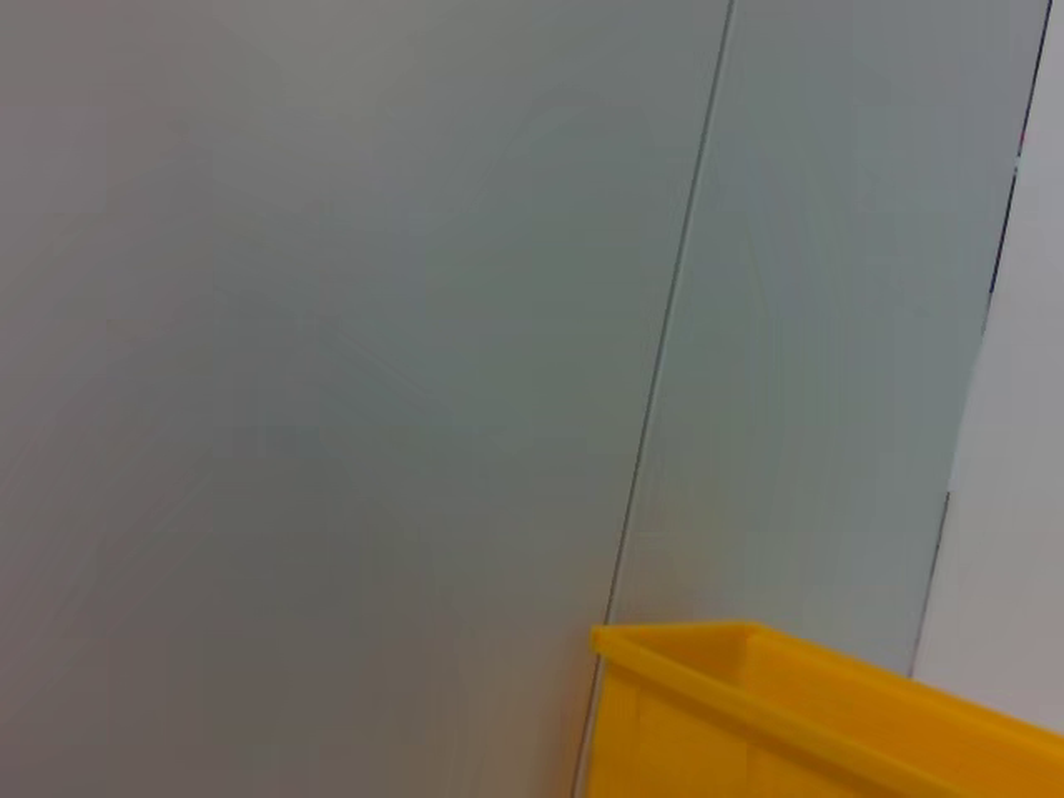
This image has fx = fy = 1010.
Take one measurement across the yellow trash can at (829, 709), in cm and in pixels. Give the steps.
Physical size ≈ 18.6 cm
Edges: (597, 709), (986, 709)
Size in the image = 986 − 597 = 389 px
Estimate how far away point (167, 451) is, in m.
0.348
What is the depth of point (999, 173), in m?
0.781
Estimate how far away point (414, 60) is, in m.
0.392
